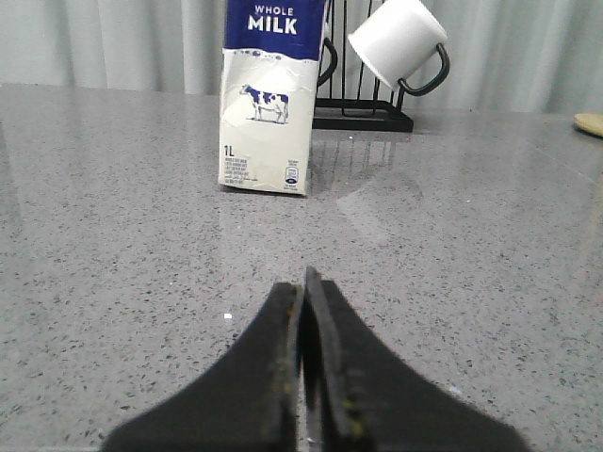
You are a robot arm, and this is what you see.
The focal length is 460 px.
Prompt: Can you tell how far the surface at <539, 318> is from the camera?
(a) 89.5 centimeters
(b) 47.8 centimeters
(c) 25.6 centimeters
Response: c

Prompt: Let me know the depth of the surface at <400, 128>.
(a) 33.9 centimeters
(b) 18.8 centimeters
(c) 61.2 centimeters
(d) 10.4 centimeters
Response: c

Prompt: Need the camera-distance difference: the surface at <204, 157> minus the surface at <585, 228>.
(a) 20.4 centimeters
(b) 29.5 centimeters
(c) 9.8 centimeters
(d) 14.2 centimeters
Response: c

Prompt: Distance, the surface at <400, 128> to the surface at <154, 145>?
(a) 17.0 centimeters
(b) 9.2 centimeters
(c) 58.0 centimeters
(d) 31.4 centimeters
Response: d

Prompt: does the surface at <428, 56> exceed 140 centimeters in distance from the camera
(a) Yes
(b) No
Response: b

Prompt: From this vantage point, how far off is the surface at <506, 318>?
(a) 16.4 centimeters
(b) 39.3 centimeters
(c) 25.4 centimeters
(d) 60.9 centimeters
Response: c

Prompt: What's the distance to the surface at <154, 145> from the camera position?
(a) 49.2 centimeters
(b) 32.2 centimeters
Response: a

